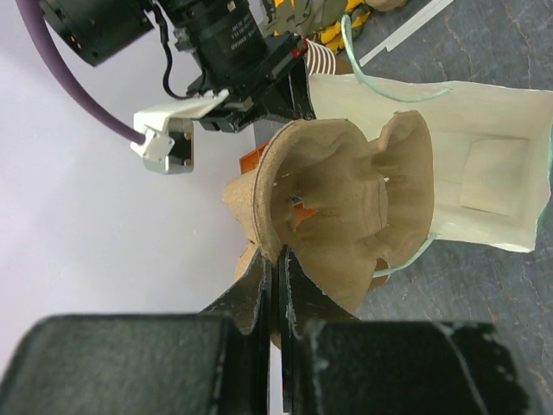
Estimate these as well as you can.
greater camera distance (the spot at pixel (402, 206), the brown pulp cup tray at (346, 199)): the spot at pixel (402, 206)
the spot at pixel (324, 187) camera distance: 182 mm
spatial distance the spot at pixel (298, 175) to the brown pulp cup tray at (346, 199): 32 mm
